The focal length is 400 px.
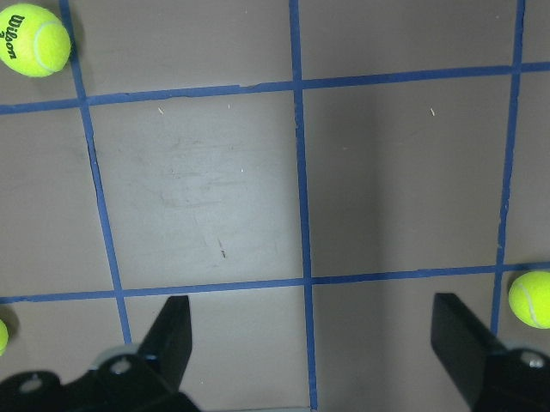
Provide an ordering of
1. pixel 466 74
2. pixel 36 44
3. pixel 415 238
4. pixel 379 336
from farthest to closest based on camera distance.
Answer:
pixel 379 336 → pixel 415 238 → pixel 466 74 → pixel 36 44

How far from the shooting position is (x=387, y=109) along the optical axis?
1.471ft

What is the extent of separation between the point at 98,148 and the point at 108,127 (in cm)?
2.7

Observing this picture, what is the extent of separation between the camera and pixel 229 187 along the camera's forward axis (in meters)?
0.472

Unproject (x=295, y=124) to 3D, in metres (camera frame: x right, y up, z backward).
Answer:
(0.015, 0.091, -0.452)

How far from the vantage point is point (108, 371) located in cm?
9.6

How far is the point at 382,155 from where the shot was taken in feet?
1.517

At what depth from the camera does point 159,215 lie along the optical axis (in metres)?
0.481

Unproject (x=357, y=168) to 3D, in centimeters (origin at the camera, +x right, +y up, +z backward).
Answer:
(8.7, 4.2, -46.6)

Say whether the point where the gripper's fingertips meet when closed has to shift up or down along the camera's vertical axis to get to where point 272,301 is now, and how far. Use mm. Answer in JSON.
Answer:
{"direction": "down", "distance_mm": 85}

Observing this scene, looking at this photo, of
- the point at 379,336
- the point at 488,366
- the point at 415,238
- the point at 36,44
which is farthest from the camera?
the point at 379,336

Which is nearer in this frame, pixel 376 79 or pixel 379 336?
pixel 376 79

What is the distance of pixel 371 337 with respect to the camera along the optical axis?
0.526 meters

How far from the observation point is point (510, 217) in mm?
482

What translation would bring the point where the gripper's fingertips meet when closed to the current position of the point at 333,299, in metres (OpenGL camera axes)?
(0.054, -0.083, -0.352)

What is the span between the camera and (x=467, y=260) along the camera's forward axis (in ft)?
1.631

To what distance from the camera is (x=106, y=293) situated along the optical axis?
20.01 inches

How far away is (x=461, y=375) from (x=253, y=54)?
15.26 inches

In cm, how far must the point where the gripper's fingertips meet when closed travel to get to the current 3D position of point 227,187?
32.7

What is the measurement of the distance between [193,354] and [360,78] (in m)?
0.404

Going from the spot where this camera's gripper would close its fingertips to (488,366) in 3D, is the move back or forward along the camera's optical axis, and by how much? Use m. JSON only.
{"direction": "back", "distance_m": 0.053}

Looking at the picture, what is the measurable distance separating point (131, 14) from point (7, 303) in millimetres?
391

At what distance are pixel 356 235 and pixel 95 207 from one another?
314 millimetres

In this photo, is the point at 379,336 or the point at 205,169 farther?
the point at 379,336

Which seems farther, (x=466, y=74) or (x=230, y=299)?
(x=230, y=299)

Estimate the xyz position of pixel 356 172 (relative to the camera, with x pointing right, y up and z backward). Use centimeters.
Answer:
(8.6, 3.8, -46.7)

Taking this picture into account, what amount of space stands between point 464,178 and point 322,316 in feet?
0.796
